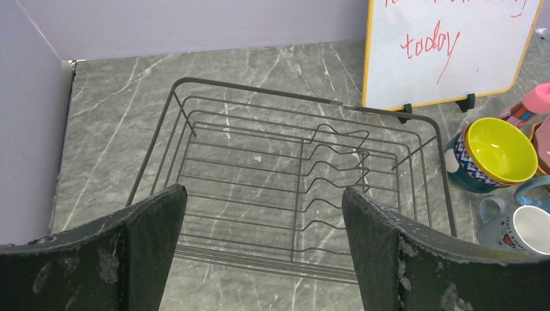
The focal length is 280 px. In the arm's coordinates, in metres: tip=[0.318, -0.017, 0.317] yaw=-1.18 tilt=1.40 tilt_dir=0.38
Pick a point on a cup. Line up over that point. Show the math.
Cup: at (514, 231)
Spot straight below the gripper: (253, 268)
Error right in the image ≈ 0.358 m
Error up in the image ≈ 0.042 m
Image right, in the arm's axes = (cos(yaw), sin(yaw)) = (cos(-1.18), sin(-1.18)) = (0.381, -0.925)
Image up, in the arm's axes = (-sin(yaw), cos(yaw)) = (0.925, 0.381)
Move = error right * image right + error up * image up = 0.358 * (0.381, -0.925) + 0.042 * (0.925, 0.381) = (0.175, -0.315) m
Target = tip + move = (0.318, -0.017) + (0.175, -0.315) = (0.493, -0.332) m
Length of the move = sqrt(0.175^2 + (-0.315)^2) = 0.360 m
Lined up to begin with (within 0.02 m)? 0.360 >= 0.02, so no
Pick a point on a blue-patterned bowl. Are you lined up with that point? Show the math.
Blue-patterned bowl: at (466, 163)
Spot straight below the gripper: (253, 268)
Error right in the image ≈ 0.329 m
Error up in the image ≈ 0.151 m
Image right, in the arm's axes = (cos(yaw), sin(yaw)) = (cos(-1.18), sin(-1.18)) = (0.381, -0.925)
Image up, in the arm's axes = (-sin(yaw), cos(yaw)) = (0.925, 0.381)
Move = error right * image right + error up * image up = 0.329 * (0.381, -0.925) + 0.151 * (0.925, 0.381) = (0.265, -0.247) m
Target = tip + move = (0.318, -0.017) + (0.265, -0.247) = (0.583, -0.264) m
Length of the move = sqrt(0.265^2 + (-0.247)^2) = 0.362 m
Lined up (within 0.02 m)? 0.362 >= 0.02, so no
